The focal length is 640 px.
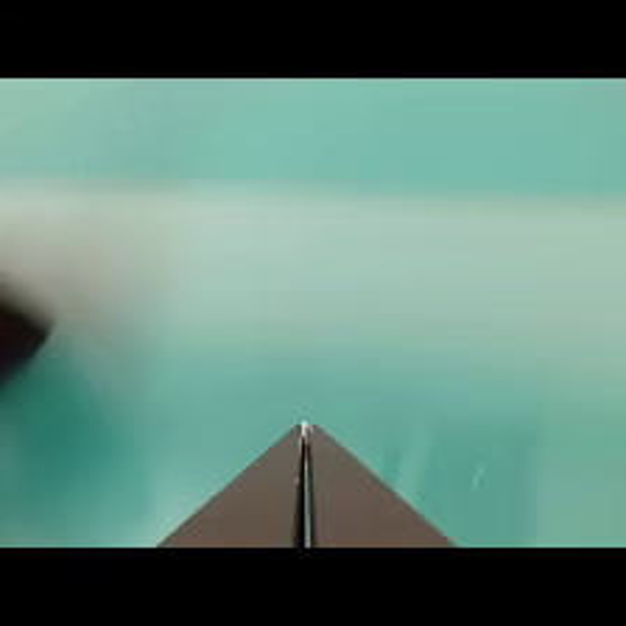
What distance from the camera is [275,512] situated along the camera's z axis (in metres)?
0.114

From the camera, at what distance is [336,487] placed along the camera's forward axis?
4.86 inches

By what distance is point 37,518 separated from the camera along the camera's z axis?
0.510 metres

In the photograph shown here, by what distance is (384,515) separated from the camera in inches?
4.42

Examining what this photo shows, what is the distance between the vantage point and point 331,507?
0.118 m

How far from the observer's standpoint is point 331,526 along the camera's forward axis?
11.7 centimetres

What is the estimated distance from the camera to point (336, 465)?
0.135 meters

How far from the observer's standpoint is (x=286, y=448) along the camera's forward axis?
0.148 m
